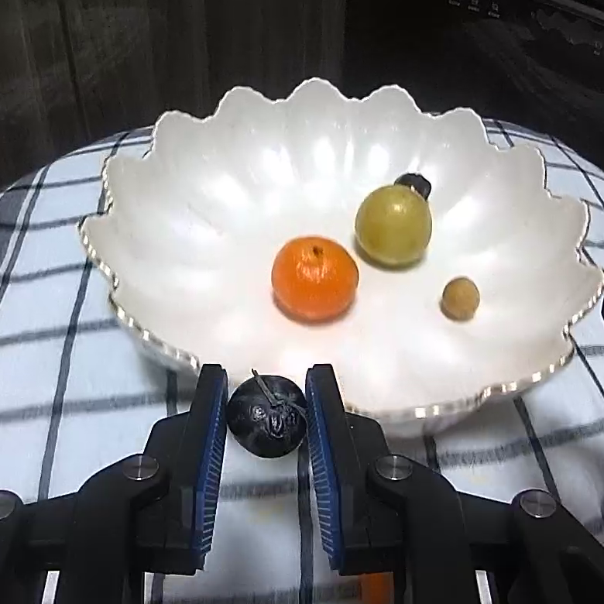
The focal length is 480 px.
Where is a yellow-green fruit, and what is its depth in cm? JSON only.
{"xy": [393, 217], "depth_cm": 26.9}
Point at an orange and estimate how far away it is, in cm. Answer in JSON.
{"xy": [311, 270], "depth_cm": 24.3}
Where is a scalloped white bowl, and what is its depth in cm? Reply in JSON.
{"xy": [191, 231], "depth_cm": 30.4}
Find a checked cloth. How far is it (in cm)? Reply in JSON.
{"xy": [36, 392], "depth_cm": 22.7}
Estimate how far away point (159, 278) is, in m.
0.261
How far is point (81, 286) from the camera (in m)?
0.286
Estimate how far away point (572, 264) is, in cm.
22.1
